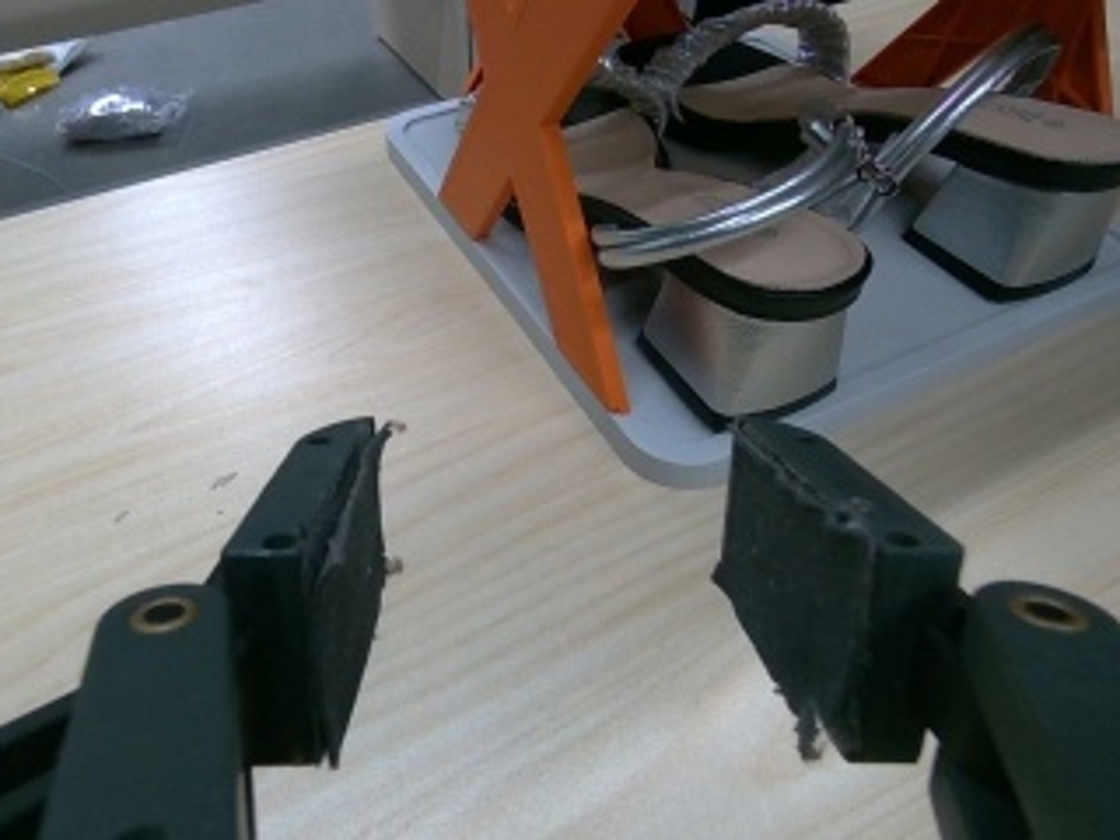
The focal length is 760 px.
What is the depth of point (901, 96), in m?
0.310
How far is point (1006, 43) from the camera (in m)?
0.252
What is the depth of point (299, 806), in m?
0.183
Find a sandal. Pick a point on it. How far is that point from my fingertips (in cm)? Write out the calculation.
Where the fingertips would meet: at (557, 470), depth ~ 11.4 cm
Sandal: at (764, 278), depth ~ 20.9 cm
Forward = object depth - fingertip depth = 20.9 - 11.4 = 9.5 cm
Right of the fingertips ~ 6.6 cm
Down from the fingertips ~ -4.7 cm
Straight-line distance = sqrt(forward**2 + right**2 + down**2) = sqrt(9.5**2 + 6.6**2 + (-4.7)**2) = 12.5 cm
